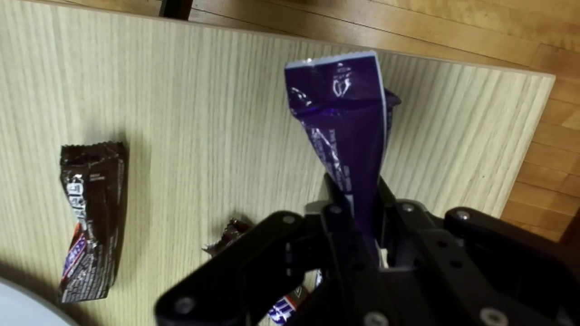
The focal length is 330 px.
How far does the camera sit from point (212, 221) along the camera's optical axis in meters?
0.23

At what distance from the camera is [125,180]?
0.735 ft

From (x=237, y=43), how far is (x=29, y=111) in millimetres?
144

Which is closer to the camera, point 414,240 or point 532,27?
point 414,240

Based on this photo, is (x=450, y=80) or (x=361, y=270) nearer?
(x=361, y=270)

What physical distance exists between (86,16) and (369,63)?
0.541ft

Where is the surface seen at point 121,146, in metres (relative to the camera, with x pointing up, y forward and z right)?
(0.008, 0.207, -0.108)

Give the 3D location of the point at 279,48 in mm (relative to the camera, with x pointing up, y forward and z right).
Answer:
(63, 187, -8)

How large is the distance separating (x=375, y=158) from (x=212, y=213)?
0.13 meters

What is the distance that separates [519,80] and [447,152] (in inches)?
2.11

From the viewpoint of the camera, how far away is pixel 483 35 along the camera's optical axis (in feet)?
2.76

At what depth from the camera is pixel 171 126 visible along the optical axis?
0.683 ft

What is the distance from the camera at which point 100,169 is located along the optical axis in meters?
0.20

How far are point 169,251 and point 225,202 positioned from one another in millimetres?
62

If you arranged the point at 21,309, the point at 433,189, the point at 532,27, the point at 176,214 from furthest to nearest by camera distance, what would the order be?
the point at 532,27 → the point at 21,309 → the point at 176,214 → the point at 433,189

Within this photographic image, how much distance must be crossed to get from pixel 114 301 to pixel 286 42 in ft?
0.78

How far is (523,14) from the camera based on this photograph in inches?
32.20

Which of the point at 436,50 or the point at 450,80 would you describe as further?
the point at 436,50

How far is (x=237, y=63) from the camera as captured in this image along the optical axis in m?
0.19

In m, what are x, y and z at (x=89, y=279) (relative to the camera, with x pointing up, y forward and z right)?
(-0.080, 0.219, -0.135)

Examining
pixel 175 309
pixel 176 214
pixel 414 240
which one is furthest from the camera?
pixel 176 214

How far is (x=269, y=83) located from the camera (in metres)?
0.19

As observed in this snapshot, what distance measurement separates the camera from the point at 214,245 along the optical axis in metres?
0.22
